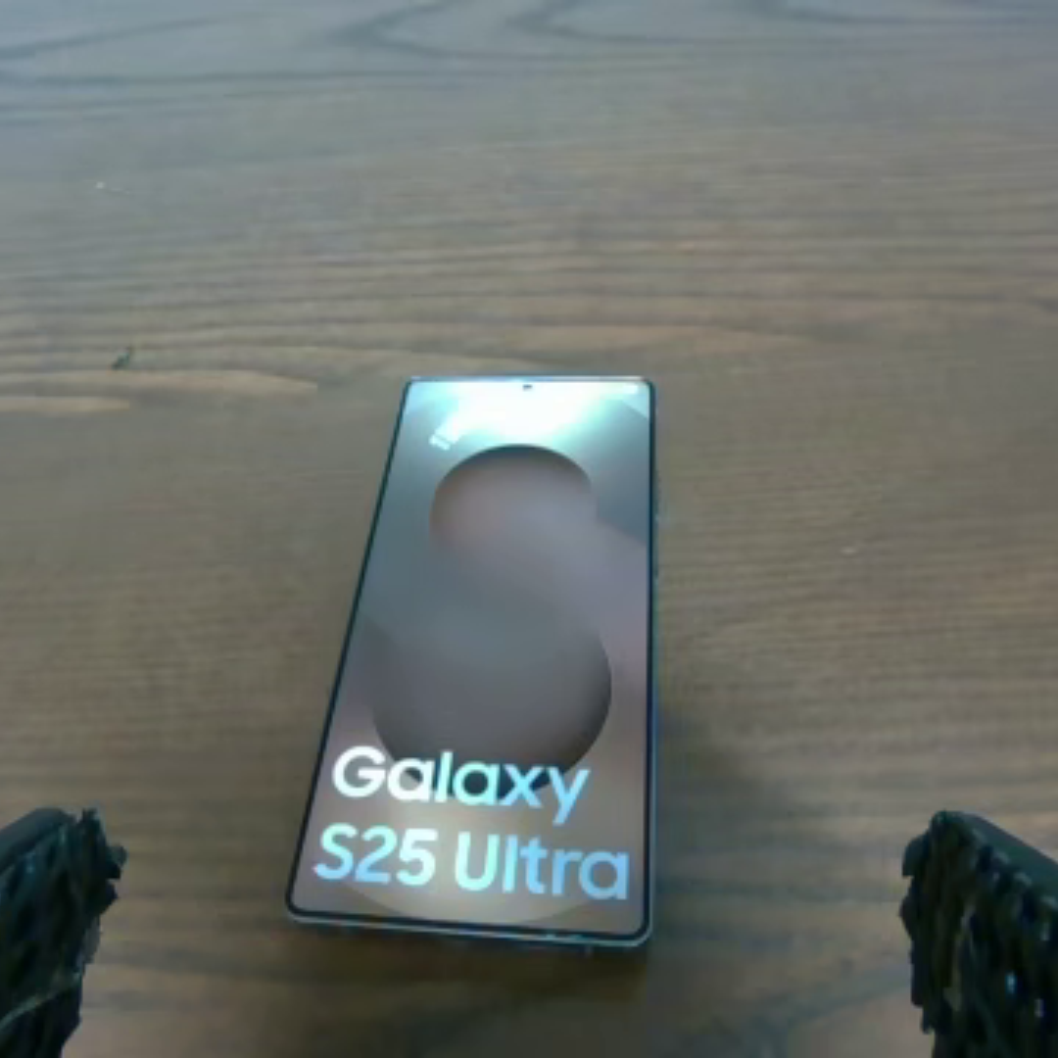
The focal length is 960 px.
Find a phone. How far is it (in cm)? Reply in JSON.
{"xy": [483, 783], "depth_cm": 21.1}
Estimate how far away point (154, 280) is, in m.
0.347
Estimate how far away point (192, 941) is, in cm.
20.2
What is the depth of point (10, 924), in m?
0.083
